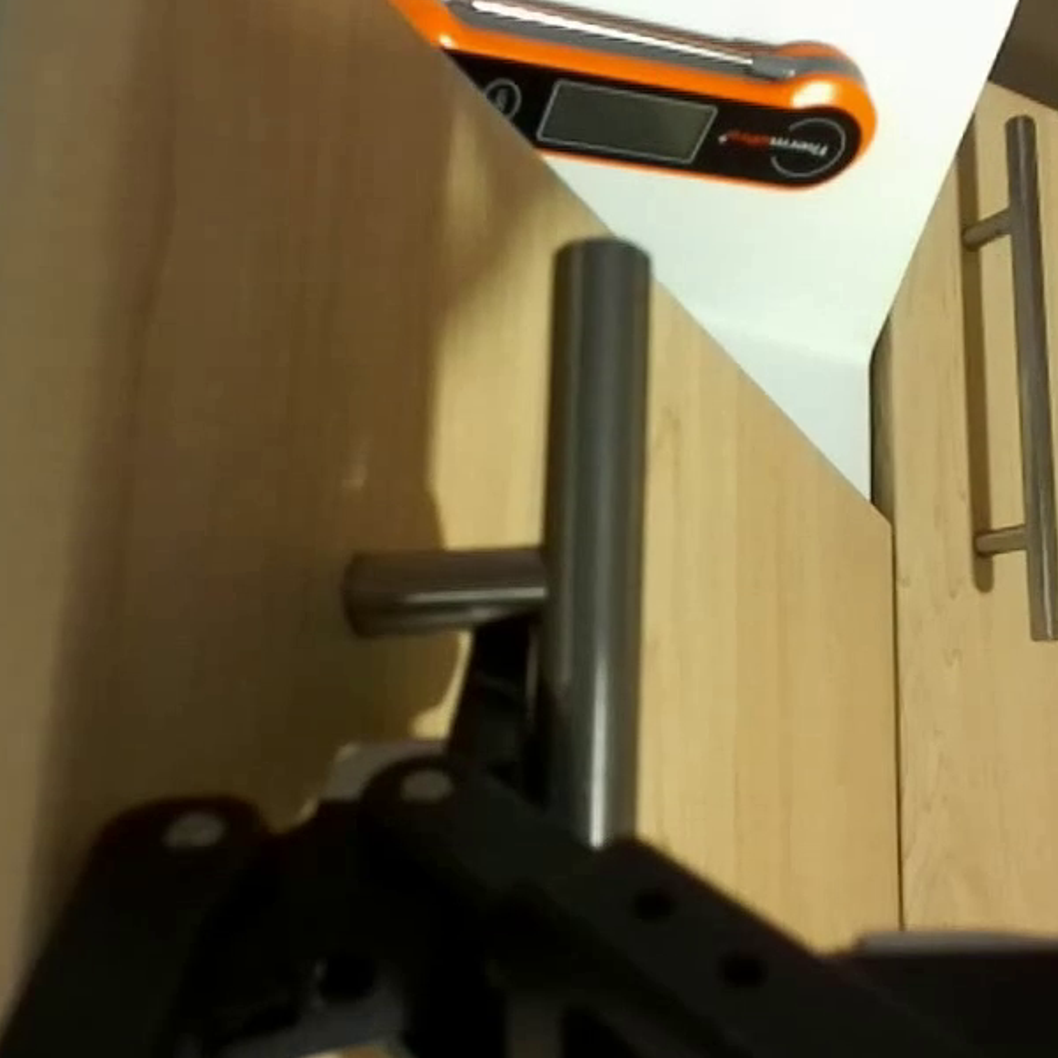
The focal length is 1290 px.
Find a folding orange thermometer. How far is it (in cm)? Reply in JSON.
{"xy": [628, 92], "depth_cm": 34.0}
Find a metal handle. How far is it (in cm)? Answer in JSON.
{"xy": [1013, 224], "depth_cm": 50.6}
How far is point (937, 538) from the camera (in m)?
0.490
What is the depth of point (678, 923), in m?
0.089
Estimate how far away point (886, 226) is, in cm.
43.4
